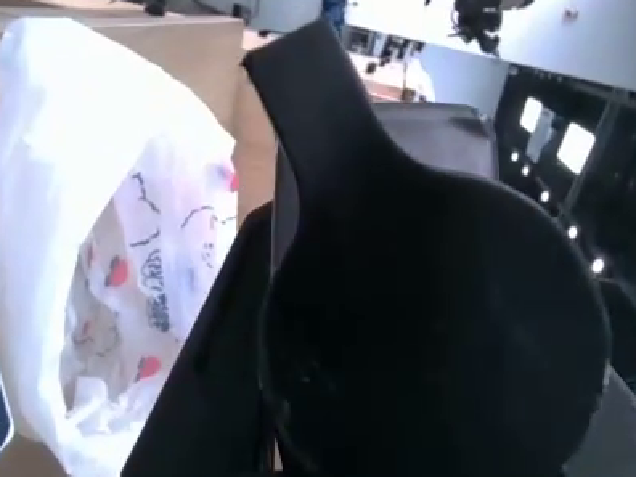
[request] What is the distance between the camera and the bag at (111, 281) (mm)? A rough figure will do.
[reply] 480
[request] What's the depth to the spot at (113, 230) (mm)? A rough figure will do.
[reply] 443
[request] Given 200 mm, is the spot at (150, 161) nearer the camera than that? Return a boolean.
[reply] false
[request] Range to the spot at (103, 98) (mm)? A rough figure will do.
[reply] 290
